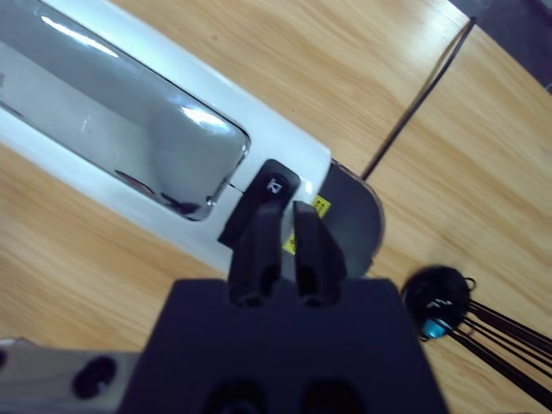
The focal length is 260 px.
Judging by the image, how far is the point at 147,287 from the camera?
1.116 ft

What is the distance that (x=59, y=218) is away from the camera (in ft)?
1.046

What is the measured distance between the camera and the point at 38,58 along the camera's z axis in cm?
10.7

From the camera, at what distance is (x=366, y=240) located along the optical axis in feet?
0.614

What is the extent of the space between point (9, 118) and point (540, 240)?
0.613 m

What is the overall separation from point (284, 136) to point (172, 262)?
277 mm

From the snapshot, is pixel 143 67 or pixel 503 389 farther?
pixel 503 389

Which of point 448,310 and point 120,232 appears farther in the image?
point 448,310

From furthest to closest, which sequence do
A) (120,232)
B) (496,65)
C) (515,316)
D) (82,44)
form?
(515,316)
(496,65)
(120,232)
(82,44)

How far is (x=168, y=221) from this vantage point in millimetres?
127

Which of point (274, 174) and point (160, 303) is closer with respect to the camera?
point (274, 174)

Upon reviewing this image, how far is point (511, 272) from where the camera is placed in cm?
39.8

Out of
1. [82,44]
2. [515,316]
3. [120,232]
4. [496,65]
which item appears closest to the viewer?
[82,44]

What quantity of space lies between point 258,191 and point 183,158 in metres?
0.038

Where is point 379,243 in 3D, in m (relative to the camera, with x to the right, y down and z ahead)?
(0.071, 0.018, 0.188)

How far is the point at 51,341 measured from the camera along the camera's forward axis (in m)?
0.334

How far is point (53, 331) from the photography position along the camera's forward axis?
1.091ft

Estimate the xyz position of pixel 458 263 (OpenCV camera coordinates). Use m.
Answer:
(0.265, 0.067, 0.386)

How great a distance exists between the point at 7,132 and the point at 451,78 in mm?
460

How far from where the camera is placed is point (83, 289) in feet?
1.087

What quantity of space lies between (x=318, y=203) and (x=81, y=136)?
5.37 inches

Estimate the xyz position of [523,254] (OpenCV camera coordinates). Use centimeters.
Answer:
(38.1, 5.6, 39.7)

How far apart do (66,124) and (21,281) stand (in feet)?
1.121
